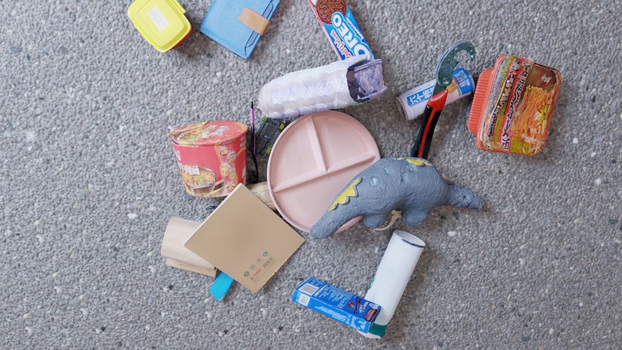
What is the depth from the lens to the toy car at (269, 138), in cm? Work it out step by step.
Opposite edges: (277, 118), (257, 156)
Actual size across the line of sight ≈ 8.1 cm
Size in the image = √((277 − 257)² + (156 − 118)²) = 43 px
Focal length ≈ 450 px
Distance = focal length × actual size ÷ size in the image = 450 × 8.1 ÷ 43 = 84.8 cm
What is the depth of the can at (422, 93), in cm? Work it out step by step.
Opposite edges: (398, 110), (472, 77)
Actual size across the line of sight ≈ 14.9 cm
Size in the image = √((472 − 398)² + (110 − 77)²) = 81 px
Distance = focal length × actual size ÷ size in the image = 450 × 14.9 ÷ 81 = 82.8 cm
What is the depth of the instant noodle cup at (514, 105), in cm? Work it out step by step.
Opposite edges: (526, 59), (500, 152)
Actual size across the line of sight ≈ 17.4 cm
Size in the image = √((526 − 500)² + (152 − 59)²) = 97 px
Distance = focal length × actual size ÷ size in the image = 450 × 17.4 ÷ 97 = 80.7 cm
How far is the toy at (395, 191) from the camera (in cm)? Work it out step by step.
Opposite edges: (310, 228), (483, 204)
Actual size across the line of sight ≈ 32.2 cm
Size in the image = √((483 − 310)² + (228 − 204)²) = 175 px
Distance = focal length × actual size ÷ size in the image = 450 × 32.2 ÷ 175 = 82.8 cm
